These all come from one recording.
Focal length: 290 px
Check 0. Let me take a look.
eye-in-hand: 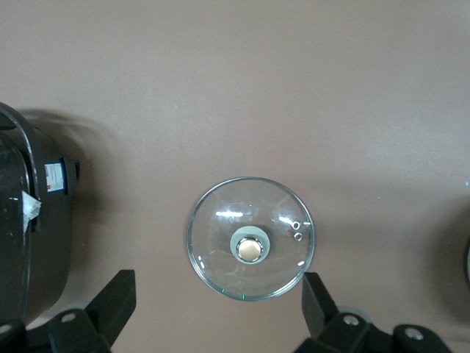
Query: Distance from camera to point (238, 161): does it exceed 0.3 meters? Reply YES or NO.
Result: YES
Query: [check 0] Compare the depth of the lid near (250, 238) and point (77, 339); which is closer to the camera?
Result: Point (77, 339) is nearer the lens.
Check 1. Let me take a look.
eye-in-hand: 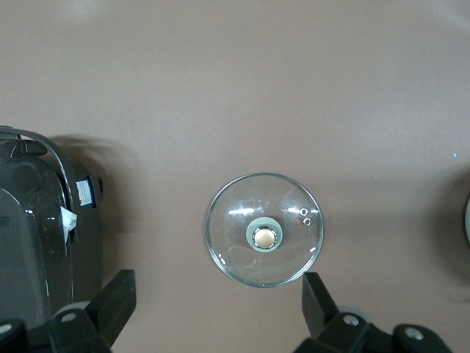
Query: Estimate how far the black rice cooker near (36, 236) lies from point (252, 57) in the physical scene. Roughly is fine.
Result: They're about 0.49 meters apart.
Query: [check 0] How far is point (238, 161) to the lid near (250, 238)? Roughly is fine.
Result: Best guess: 0.14 meters.
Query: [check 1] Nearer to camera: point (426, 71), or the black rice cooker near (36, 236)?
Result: I'd say the black rice cooker near (36, 236).
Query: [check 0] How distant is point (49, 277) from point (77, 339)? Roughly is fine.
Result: The distance is about 0.48 meters.
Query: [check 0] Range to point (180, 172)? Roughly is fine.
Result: Looks like 0.54 meters.
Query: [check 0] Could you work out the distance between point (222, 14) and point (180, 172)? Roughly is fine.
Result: Roughly 0.30 meters.
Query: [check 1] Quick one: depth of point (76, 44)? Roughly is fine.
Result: It's 0.59 meters away.
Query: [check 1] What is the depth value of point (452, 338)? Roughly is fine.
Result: The depth is 0.58 meters.
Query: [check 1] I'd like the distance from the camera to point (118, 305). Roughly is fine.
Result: Point (118, 305) sits about 0.13 meters away.
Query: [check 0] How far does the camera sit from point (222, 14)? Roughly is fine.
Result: Roughly 0.50 meters.
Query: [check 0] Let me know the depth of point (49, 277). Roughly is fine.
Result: 0.47 meters or so.
